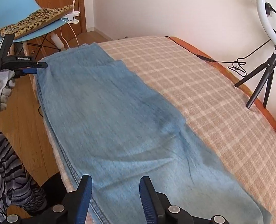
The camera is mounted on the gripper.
In this image, the depth of pixel [133, 200] is roughly 7.9in.
In this image, the depth of pixel [157, 139] is roughly 10.8in.
In this image, the depth of pixel [167, 98] is roughly 14.3in.
In this image, the depth of pixel [82, 141] is roughly 10.0in.
In this image, the depth of pixel [60, 171] is roughly 8.8in.
In this image, the depth of pixel [218, 198] is roughly 8.4in.
